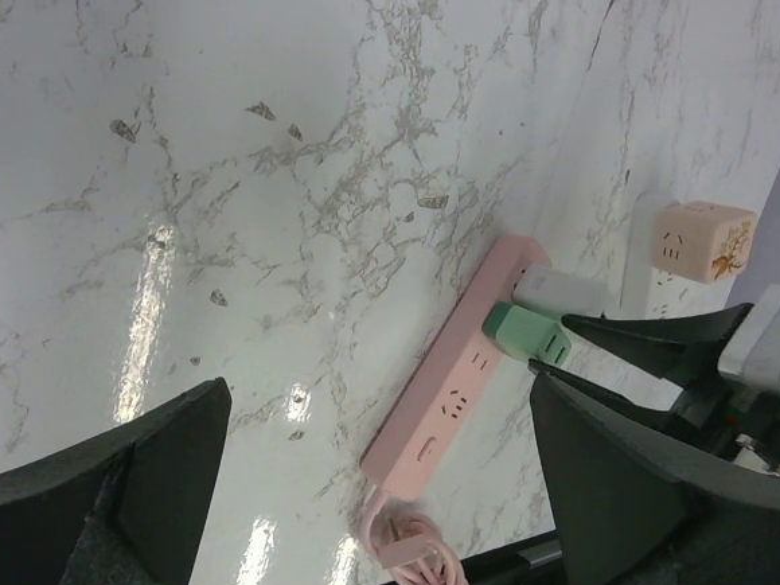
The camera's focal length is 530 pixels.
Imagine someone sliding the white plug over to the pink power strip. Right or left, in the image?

Left

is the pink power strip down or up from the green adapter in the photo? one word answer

Down

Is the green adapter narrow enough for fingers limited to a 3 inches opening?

Yes

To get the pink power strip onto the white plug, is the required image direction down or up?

Up

